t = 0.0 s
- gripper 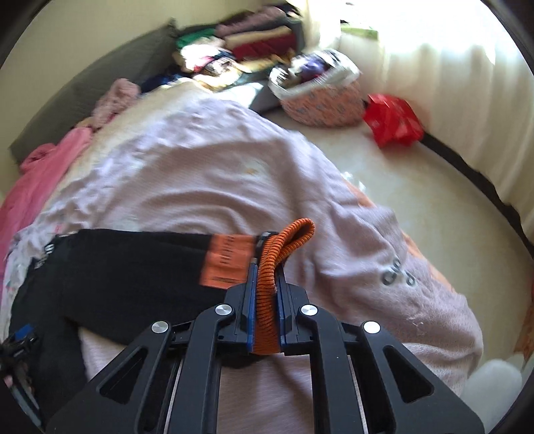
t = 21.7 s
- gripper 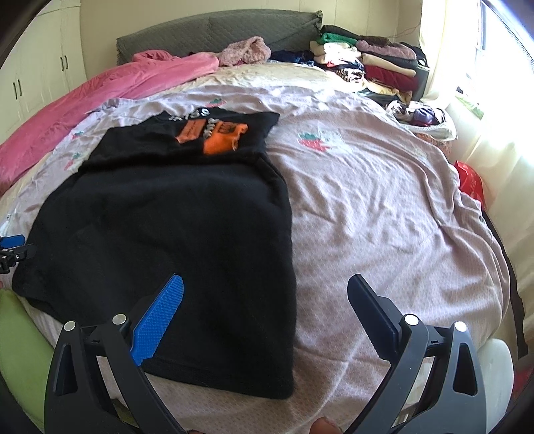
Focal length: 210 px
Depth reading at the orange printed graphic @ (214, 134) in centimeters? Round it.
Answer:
31 centimetres, roughly.
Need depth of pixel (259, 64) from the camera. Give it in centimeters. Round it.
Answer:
Somewhere near 127 centimetres.
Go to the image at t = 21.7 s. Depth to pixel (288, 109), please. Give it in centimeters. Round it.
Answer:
It's 41 centimetres away.
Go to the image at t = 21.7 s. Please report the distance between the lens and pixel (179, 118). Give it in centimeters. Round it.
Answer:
39 centimetres or so.
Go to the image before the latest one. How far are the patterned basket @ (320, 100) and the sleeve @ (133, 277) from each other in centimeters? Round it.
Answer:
The distance is about 125 centimetres.
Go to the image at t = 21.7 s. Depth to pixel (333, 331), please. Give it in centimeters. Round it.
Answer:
13 centimetres or so.
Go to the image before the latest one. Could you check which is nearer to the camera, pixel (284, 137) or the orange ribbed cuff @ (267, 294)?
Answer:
The orange ribbed cuff @ (267, 294) is closer to the camera.
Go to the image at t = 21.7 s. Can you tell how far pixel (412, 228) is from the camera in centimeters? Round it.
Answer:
That's 20 centimetres.
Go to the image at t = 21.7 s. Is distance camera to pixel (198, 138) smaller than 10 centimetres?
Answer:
Nope.
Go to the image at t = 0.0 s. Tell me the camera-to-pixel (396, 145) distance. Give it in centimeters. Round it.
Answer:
It's roughly 102 centimetres from the lens.
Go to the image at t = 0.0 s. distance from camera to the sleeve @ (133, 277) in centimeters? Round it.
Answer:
Its depth is about 18 centimetres.
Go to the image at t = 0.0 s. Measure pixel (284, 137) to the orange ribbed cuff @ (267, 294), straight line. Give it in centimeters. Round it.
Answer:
It comes to 21 centimetres.
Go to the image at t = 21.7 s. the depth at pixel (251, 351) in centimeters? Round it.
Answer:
About 13 centimetres from the camera.
